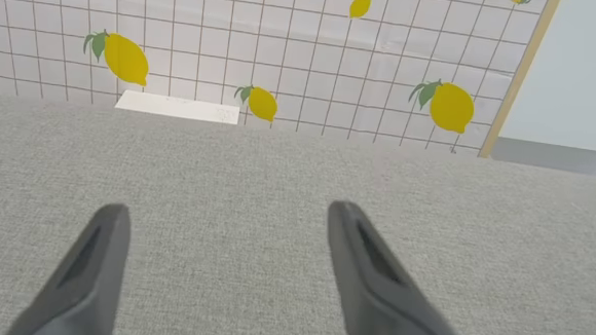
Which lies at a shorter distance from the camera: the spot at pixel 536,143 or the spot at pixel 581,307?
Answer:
spot at pixel 581,307
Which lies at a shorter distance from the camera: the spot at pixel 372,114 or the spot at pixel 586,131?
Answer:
spot at pixel 372,114
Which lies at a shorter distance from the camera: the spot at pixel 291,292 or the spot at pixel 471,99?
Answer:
spot at pixel 291,292
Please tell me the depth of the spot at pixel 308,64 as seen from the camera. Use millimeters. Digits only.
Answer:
903
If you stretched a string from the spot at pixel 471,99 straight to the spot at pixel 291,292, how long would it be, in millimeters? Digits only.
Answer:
789
